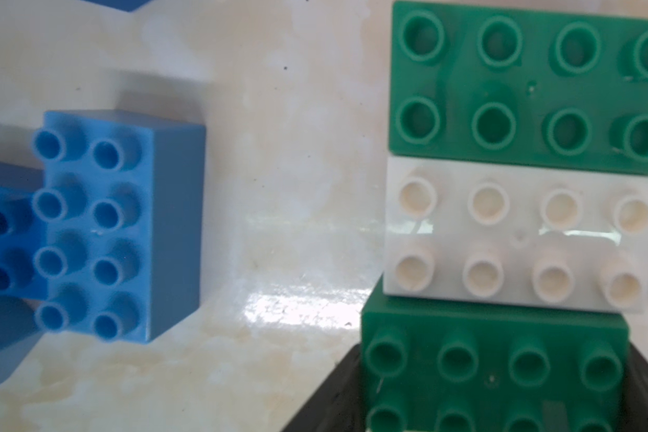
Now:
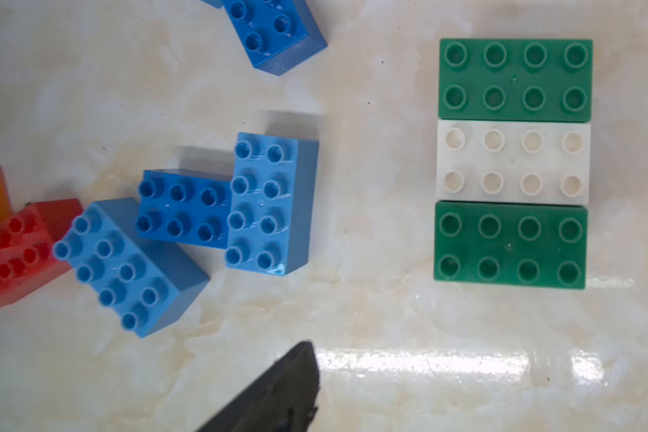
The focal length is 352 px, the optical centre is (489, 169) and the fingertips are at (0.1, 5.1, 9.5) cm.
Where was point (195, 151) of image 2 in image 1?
out of view
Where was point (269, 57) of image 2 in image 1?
out of view
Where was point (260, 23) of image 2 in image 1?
out of view
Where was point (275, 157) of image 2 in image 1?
[110, 159]
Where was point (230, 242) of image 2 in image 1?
[52, 290]
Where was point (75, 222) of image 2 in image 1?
out of view
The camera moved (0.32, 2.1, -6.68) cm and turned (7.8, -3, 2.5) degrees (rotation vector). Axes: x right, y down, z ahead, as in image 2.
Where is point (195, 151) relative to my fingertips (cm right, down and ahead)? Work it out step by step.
In image 1: out of view, so can't triangulate
Estimated depth ≈ 19.4 cm
Right of the camera = (x − centre x) × depth / focal length = (195 − 489) × 19.4 / 352 = -16.2 cm
Down from the camera = (y − centre y) × depth / focal length = (151 − 169) × 19.4 / 352 = -1.0 cm
From the fingertips = (right, down, depth) − fingertips = (-16.2, -1.0, 19.4) − (0.1, 5.1, 9.5) = (-16.3, -6.1, 9.9) cm
Would closing now pinch that exact spot? no
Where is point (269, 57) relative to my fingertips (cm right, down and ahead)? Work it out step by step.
In image 1: out of view, so can't triangulate
Estimated depth ≈ 17.1 cm
Right of the camera ≈ -10.7 cm
Down from the camera ≈ -5.1 cm
From the fingertips = (right, down, depth) − fingertips = (-10.7, -5.1, 17.1) − (0.1, 5.1, 9.5) = (-10.8, -10.2, 7.6) cm
Would closing now pinch that exact spot? no
